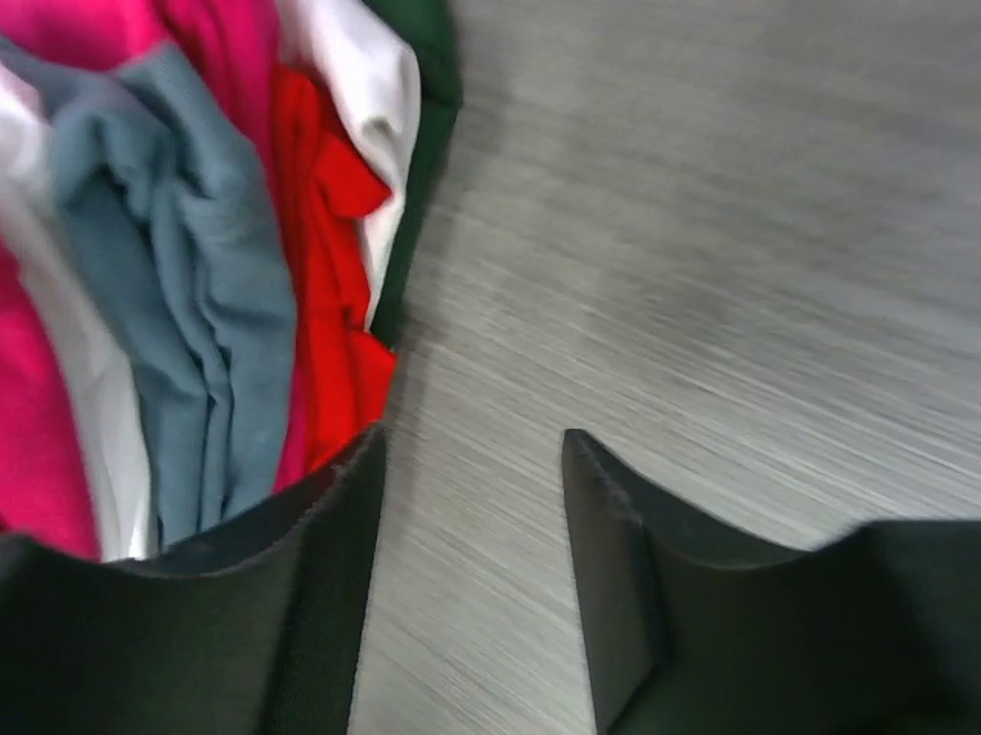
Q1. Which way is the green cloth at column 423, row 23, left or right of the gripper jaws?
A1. left

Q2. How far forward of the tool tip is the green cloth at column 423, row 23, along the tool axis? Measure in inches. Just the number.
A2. 4.2

